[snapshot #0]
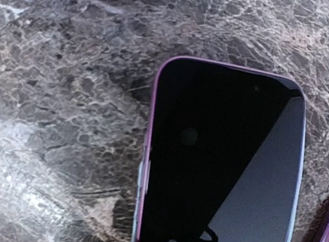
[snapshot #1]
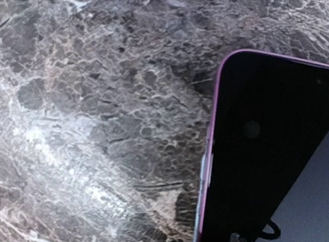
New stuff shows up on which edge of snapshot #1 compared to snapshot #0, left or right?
Left.
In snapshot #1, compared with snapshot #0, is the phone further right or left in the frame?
Right.
